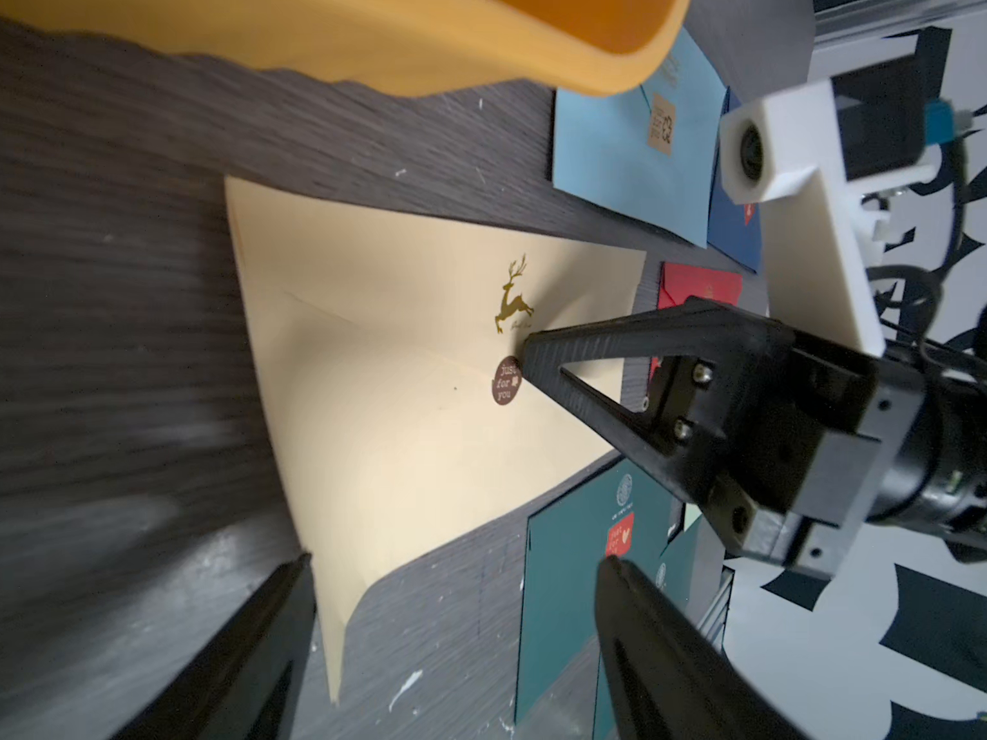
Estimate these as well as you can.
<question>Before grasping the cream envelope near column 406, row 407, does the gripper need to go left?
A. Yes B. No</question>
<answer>A. Yes</answer>
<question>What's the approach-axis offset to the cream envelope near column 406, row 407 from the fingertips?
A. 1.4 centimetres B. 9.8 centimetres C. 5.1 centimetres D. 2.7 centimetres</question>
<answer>C. 5.1 centimetres</answer>
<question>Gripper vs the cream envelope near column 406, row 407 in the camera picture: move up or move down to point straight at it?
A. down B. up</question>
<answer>B. up</answer>
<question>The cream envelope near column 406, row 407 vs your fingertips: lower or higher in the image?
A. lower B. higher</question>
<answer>B. higher</answer>
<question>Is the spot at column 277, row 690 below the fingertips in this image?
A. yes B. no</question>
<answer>A. yes</answer>
